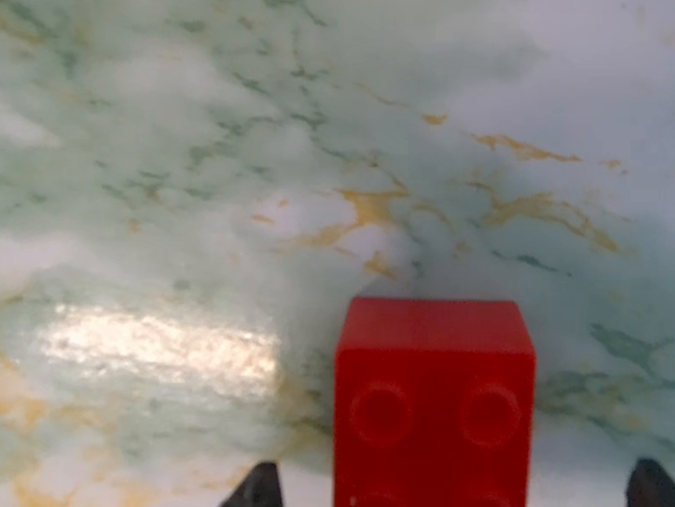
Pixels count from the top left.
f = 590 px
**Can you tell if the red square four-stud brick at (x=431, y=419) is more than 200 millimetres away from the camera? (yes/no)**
No.

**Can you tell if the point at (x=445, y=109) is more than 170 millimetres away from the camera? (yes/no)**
No.

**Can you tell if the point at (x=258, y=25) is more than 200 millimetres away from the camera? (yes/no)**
No.

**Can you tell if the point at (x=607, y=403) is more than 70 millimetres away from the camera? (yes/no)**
Yes.

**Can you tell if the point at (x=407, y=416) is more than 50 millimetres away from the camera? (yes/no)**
Yes.

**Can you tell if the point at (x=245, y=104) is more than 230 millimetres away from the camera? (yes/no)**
No.

